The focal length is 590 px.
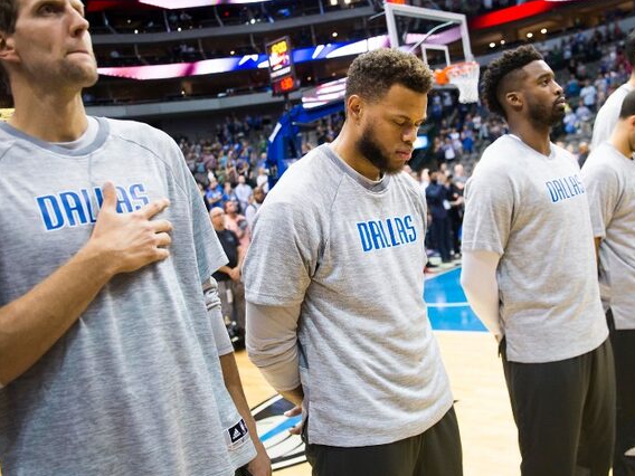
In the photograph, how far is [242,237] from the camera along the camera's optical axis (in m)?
7.61

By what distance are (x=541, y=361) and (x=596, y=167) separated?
40.5 inches

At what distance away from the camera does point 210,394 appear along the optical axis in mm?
1383

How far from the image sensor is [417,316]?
1842mm

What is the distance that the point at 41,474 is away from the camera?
1184 millimetres

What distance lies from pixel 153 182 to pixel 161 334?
1.19 ft

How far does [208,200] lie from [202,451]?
42.8 ft

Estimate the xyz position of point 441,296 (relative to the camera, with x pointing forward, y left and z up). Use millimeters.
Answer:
(8439, -1783, -844)

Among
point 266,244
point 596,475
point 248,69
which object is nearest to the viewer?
point 266,244

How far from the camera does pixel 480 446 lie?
3.62 m

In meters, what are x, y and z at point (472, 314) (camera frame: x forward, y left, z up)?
(7.16, -1.90, -0.94)

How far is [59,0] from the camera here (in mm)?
1354

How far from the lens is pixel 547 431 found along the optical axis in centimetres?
209

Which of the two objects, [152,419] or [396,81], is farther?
[396,81]

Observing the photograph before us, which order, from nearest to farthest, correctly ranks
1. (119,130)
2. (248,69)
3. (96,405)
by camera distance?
1. (96,405)
2. (119,130)
3. (248,69)

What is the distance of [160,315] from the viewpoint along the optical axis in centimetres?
133

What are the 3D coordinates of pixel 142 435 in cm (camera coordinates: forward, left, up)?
(125, 36, -41)

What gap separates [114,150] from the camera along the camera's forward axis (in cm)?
141

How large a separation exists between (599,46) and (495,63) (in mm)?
26060

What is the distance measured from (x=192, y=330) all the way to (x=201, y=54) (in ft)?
117

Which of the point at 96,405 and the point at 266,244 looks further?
the point at 266,244

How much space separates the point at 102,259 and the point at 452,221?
10906mm

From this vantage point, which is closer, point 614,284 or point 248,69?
point 614,284
